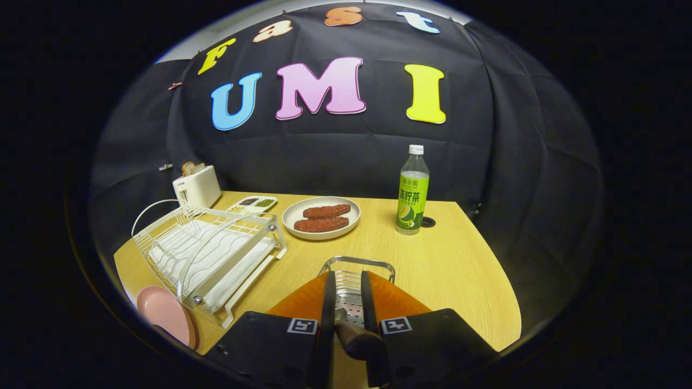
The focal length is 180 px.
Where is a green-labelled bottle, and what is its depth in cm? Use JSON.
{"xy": [413, 192], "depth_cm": 33.3}
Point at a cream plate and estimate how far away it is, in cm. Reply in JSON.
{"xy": [303, 211], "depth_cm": 48.1}
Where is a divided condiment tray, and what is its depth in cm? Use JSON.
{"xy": [253, 202], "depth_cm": 53.1}
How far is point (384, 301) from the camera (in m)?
0.093
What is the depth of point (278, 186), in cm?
67.9
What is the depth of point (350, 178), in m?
0.643
